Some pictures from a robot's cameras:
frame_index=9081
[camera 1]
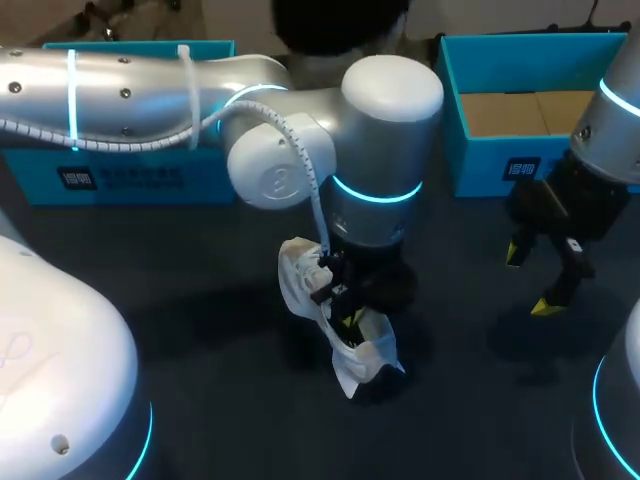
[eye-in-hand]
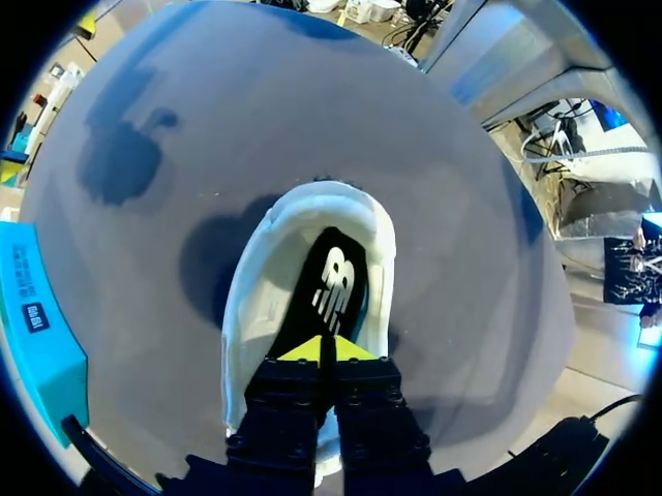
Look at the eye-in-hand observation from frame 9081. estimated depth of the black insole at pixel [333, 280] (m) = 0.146
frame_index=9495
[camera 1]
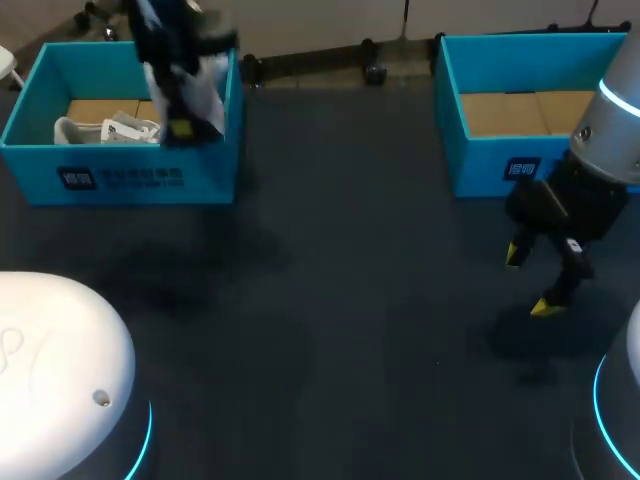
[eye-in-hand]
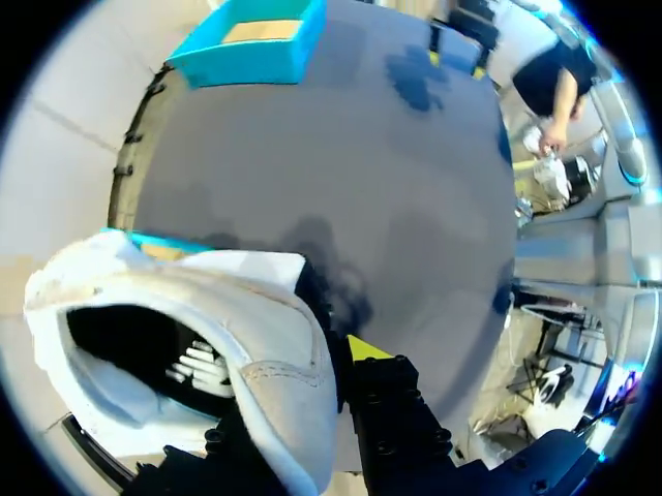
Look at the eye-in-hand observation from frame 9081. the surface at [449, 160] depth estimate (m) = 0.213
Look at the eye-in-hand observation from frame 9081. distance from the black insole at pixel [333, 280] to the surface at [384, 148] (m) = 0.148
